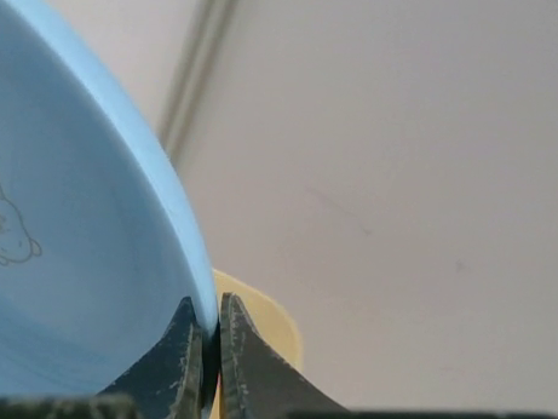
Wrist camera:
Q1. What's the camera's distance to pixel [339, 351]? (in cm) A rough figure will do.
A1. 61 centimeters.

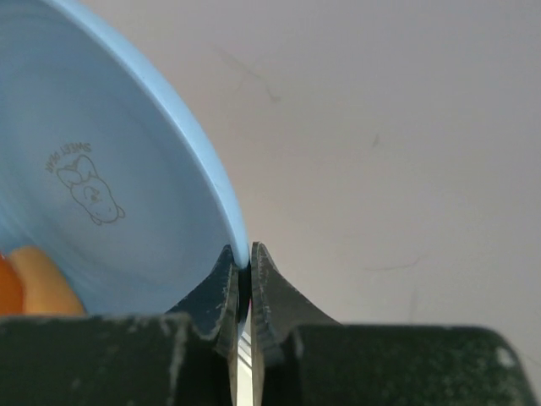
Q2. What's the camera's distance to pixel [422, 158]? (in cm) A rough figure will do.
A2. 32 centimeters.

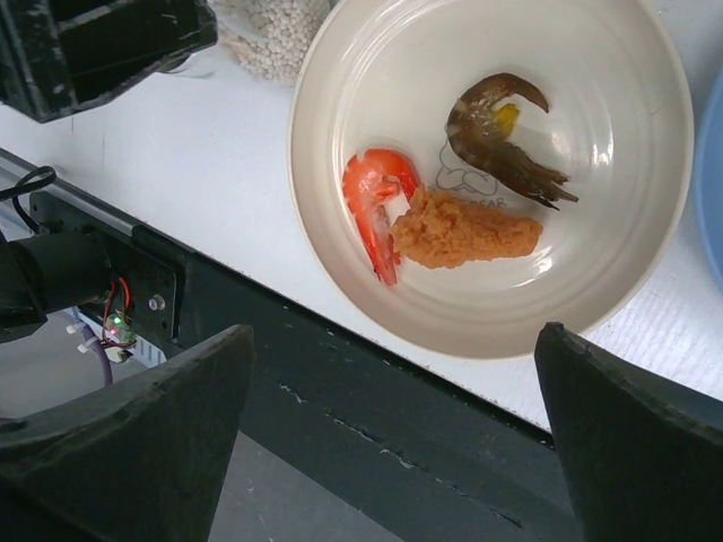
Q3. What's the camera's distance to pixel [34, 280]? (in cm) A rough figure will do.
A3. 38 centimeters.

